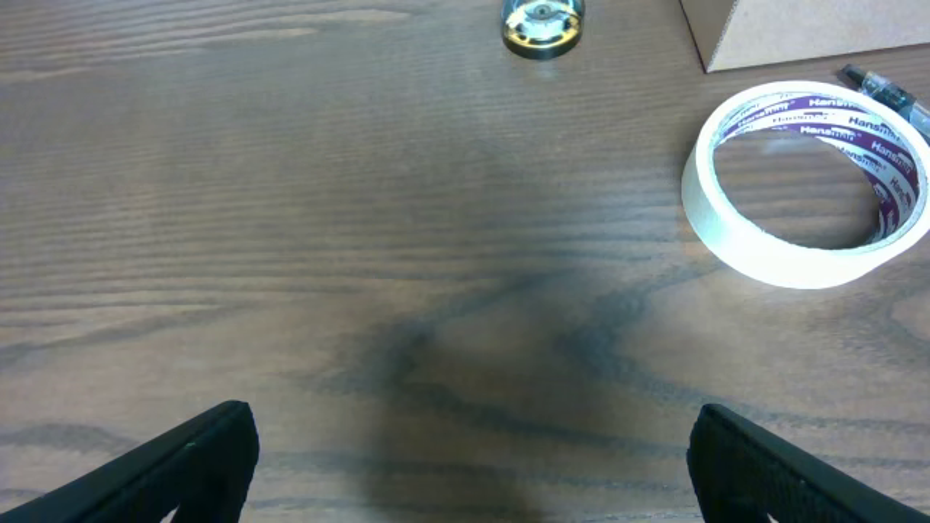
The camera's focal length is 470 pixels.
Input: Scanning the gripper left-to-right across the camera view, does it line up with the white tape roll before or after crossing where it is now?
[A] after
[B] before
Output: [A] after
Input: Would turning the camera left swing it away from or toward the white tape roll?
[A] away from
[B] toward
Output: [A] away from
